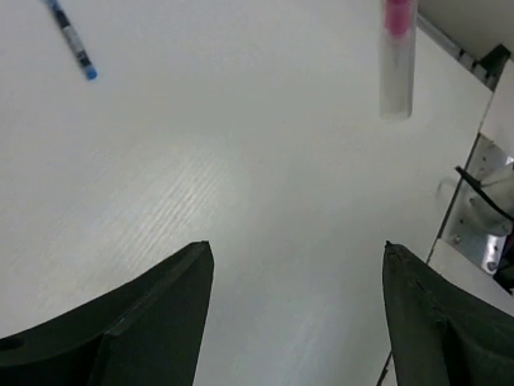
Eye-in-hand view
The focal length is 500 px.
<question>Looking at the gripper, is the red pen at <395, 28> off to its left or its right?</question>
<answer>Going by the photo, right.</answer>
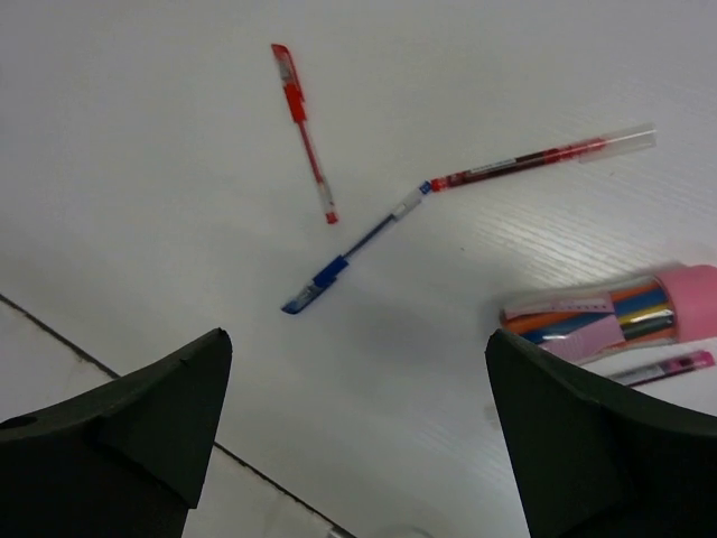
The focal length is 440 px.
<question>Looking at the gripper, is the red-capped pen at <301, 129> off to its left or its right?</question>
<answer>Going by the photo, left.</answer>
